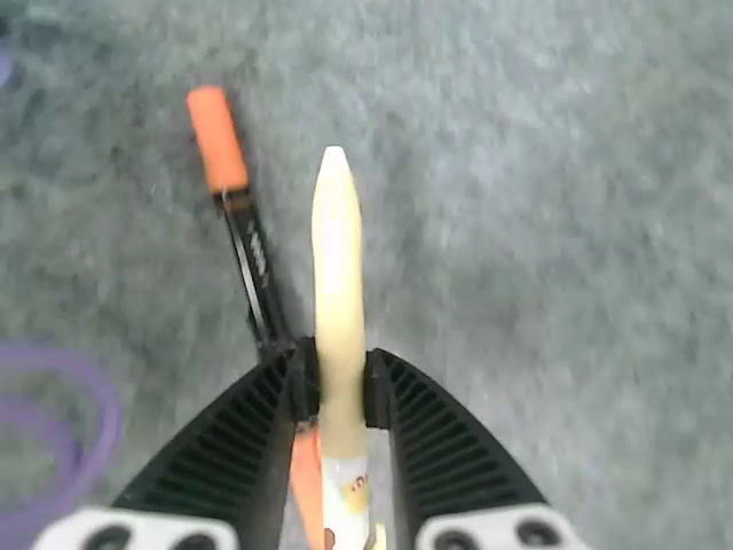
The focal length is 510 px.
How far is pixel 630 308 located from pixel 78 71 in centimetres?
16.7

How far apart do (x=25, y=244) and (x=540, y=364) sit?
0.153 metres

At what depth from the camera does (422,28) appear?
0.136 m

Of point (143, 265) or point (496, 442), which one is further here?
point (143, 265)

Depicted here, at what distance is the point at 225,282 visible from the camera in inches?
5.87

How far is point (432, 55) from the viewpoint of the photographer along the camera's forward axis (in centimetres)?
13.8

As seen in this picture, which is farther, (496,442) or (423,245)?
(423,245)

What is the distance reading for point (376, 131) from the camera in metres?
0.141

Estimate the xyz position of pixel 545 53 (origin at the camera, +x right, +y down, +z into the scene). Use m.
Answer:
(0.045, -0.059, 0.138)

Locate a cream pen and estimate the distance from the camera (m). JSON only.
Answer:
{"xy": [337, 251], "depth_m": 0.123}

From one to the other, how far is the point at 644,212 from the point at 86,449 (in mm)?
179

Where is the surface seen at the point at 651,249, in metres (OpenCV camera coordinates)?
(0.078, -0.008, 0.148)

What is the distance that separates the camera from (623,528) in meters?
0.165

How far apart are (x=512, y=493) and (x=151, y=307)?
0.370ft

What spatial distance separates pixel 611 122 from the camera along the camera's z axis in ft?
0.463

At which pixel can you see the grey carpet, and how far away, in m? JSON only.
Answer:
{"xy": [550, 173], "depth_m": 0.144}

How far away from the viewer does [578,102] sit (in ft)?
0.460

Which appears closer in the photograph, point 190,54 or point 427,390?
point 427,390

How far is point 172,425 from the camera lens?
157 mm
